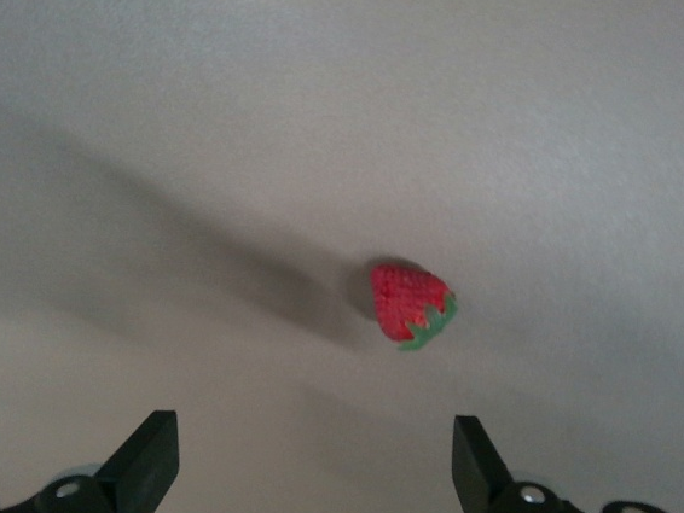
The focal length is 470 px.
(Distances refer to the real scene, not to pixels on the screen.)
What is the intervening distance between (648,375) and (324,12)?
209mm

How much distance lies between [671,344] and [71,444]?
28.4 cm

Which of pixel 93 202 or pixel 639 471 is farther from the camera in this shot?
pixel 639 471

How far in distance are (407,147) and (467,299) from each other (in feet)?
0.229

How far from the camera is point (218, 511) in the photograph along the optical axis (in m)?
0.235

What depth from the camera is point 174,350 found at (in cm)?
21.0

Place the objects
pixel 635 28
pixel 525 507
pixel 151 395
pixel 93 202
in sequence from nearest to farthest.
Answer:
pixel 525 507 → pixel 635 28 → pixel 93 202 → pixel 151 395

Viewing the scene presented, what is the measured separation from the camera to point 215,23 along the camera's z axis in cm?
17.1

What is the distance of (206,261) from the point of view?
0.198 metres

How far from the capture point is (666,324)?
20.3 centimetres

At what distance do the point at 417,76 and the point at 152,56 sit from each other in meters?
0.099

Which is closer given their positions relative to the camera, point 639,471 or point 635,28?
point 635,28

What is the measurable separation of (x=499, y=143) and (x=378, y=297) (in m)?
0.077

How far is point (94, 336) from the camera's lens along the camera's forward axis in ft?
0.683

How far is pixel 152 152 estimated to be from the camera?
0.185 m

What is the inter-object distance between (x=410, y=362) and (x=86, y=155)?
0.160m

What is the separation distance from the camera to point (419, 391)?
8.43 inches

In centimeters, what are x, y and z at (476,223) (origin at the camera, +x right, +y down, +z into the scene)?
(5.5, -1.3, 19.1)

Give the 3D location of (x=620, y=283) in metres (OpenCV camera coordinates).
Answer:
(0.119, 0.011, 0.198)

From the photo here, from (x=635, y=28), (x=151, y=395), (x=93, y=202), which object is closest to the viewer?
(x=635, y=28)

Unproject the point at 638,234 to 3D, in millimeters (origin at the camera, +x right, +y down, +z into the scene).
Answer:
(123, -9, 192)

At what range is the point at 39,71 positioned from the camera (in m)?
0.177
